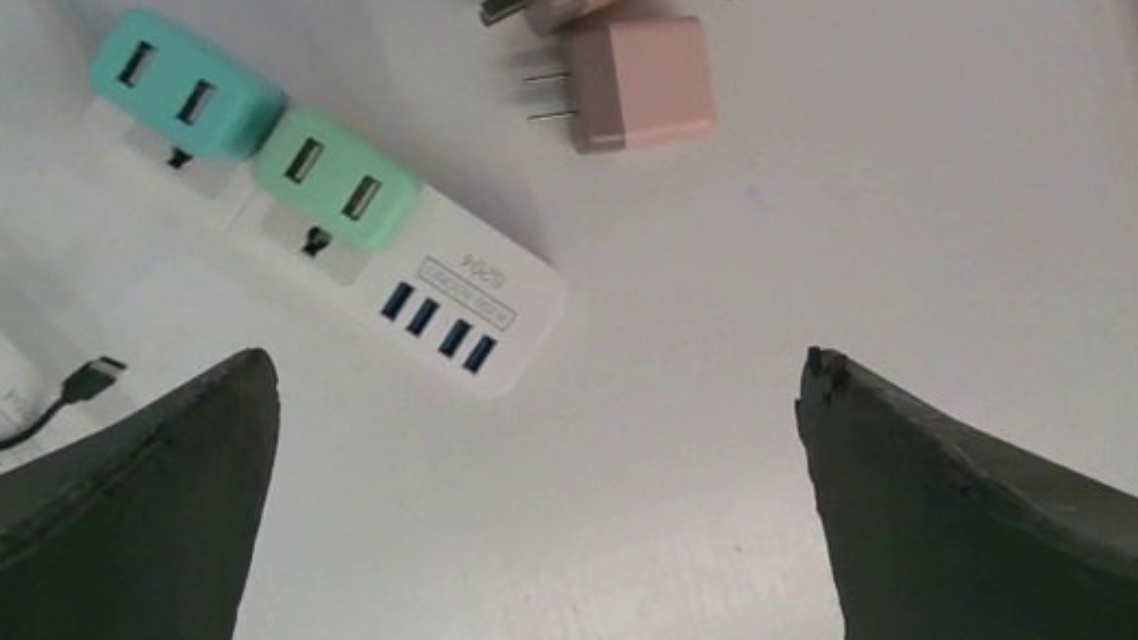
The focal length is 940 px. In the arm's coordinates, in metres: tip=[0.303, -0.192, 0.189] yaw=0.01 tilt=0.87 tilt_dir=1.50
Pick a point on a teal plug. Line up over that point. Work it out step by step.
Teal plug: pixel (199, 99)
Spot straight below the gripper: (496, 302)
Error right in the picture ≈ -0.080 m
Error up in the picture ≈ 0.058 m
Picture right, in the arm's axes = (cos(yaw), sin(yaw)) = (cos(0.01), sin(0.01)) = (1.000, 0.010)
Picture up, in the arm's axes = (-sin(yaw), cos(yaw)) = (-0.010, 1.000)
Move = error right × picture right + error up × picture up = -0.080 × (1.000, 0.010) + 0.058 × (-0.010, 1.000) = (-0.081, 0.057) m
New position = tip + move = (0.303, -0.192) + (-0.081, 0.057) = (0.222, -0.135) m
Distance to move = √((-0.081)² + 0.057²) = 0.099 m
Lined up before the move (within 0.02 m)? 0.099 ≥ 0.02, so no
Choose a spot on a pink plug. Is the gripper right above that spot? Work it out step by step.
Pink plug: pixel (640, 79)
Spot straight below the gripper: (496, 302)
Error right in the picture ≈ 0.048 m
Error up in the picture ≈ 0.073 m
Picture right, in the arm's axes = (cos(yaw), sin(yaw)) = (cos(0.01), sin(0.01)) = (1.000, 0.010)
Picture up, in the arm's axes = (-sin(yaw), cos(yaw)) = (-0.010, 1.000)
Move = error right × picture right + error up × picture up = 0.048 × (1.000, 0.010) + 0.073 × (-0.010, 1.000) = (0.047, 0.073) m
New position = tip + move = (0.303, -0.192) + (0.047, 0.073) = (0.350, -0.119) m
Distance to move = √(0.047² + 0.073²) = 0.087 m
Lined up (within 0.02 m)? 0.087 ≥ 0.02, so no
